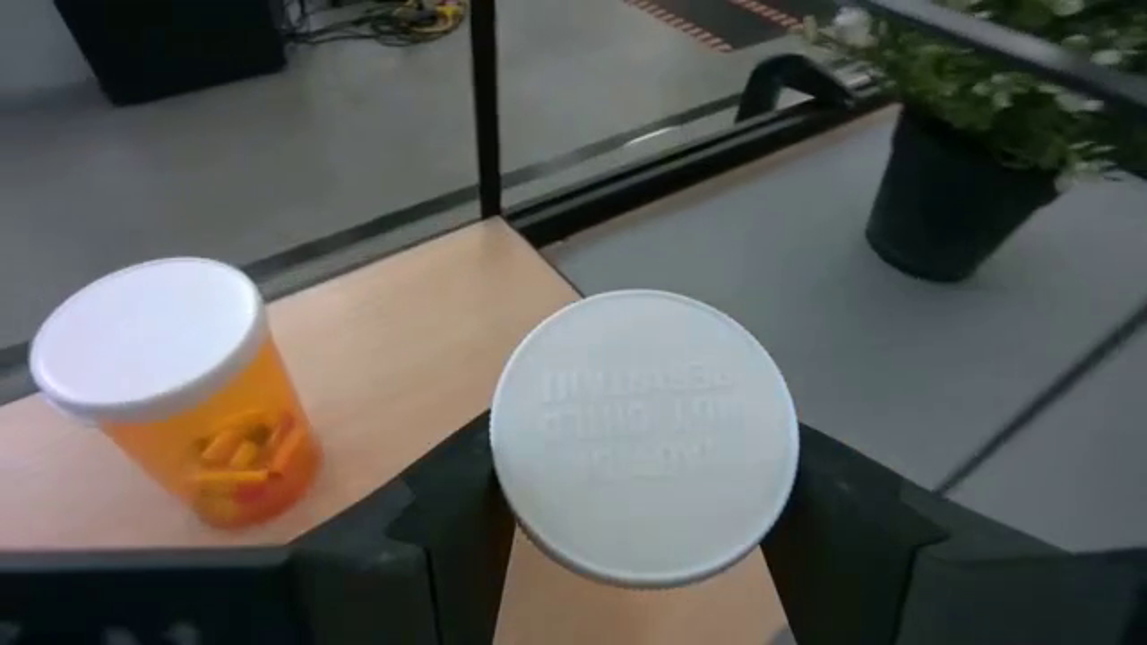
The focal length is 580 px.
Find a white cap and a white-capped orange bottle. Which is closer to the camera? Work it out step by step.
White cap: at (642, 418), depth ≈ 7.5 cm
White-capped orange bottle: at (156, 364), depth ≈ 12.2 cm
Depths: 7.5 < 12.2
Closer to the camera: white cap
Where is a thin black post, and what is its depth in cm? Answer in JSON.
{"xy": [488, 33], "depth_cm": 21.0}
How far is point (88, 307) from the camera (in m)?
0.129
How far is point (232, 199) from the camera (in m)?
1.656
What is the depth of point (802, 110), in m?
0.419
